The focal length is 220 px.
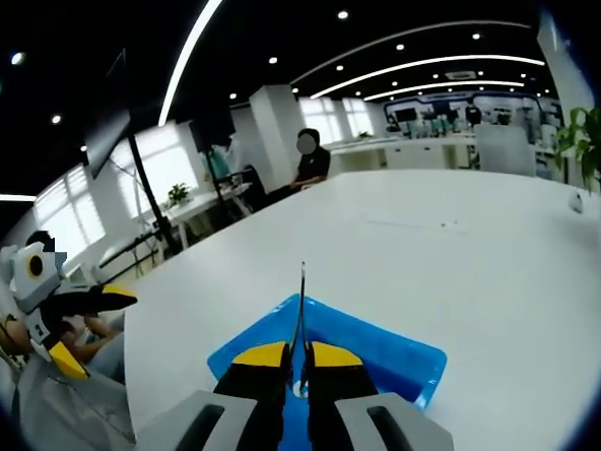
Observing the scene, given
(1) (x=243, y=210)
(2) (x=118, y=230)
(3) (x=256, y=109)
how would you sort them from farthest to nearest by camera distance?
(3) (x=256, y=109) → (2) (x=118, y=230) → (1) (x=243, y=210)

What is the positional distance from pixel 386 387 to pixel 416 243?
0.27m

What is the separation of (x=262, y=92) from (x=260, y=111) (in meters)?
0.36

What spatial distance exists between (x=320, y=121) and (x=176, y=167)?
11.523 ft

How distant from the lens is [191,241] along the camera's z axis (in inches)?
91.76

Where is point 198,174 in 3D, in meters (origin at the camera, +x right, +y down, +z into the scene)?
(-1.927, -1.000, 3.679)

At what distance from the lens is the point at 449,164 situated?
6.652ft

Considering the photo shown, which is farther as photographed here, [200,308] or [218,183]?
[218,183]

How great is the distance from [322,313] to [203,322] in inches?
8.23

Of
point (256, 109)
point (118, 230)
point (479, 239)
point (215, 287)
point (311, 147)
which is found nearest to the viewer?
point (479, 239)

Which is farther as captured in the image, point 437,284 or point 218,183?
point 218,183

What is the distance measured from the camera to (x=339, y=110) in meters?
5.31

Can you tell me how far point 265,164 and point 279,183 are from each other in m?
0.66

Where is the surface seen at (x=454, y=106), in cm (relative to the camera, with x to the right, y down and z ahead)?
(328.7, -262.6, 318.5)

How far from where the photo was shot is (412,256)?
0.31 meters

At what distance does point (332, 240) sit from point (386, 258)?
137 mm

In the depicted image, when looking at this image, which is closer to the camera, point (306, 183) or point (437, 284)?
point (437, 284)

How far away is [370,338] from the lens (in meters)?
0.15

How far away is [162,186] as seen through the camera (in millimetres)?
3282

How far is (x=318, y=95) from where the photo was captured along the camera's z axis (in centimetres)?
475.7

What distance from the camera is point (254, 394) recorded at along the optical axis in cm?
5.3

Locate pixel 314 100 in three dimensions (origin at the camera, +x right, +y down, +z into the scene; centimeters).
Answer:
(35.9, -320.3, 479.6)

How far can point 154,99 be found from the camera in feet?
7.85
